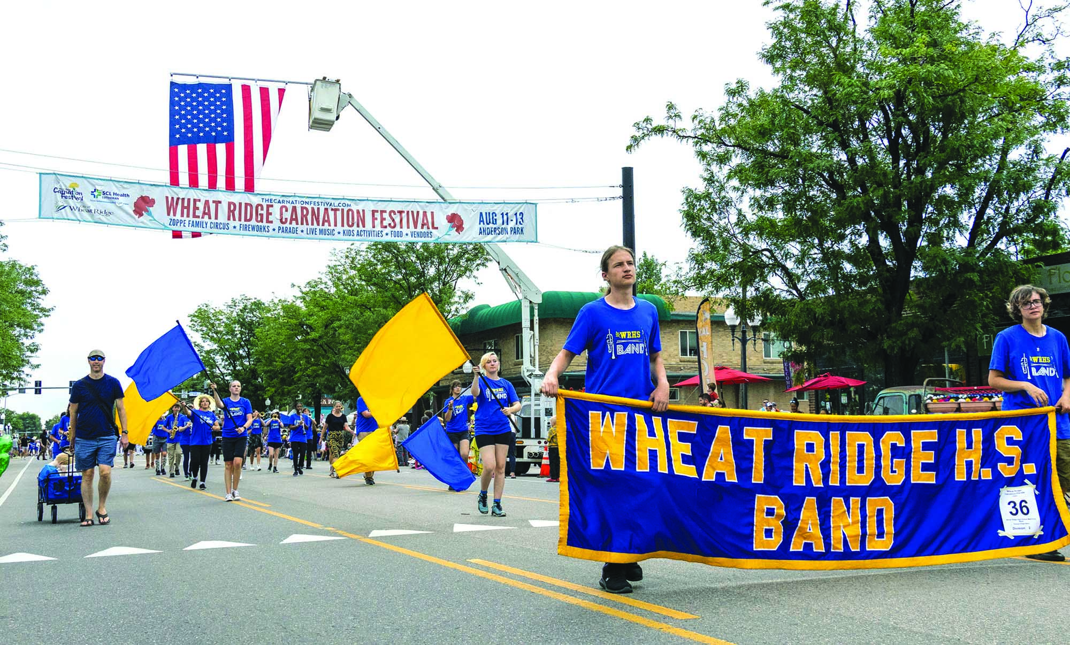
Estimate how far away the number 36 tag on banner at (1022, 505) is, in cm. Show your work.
Edges: (1025, 479), (1025, 536)
Physical size ≈ 36.4 cm
Apparent size = 536 - 479 = 57 px
Focal length ≈ 990 px
Distance = focal length * physical size / apparent size = 990 * 36.4 / 57 = 632.2 cm
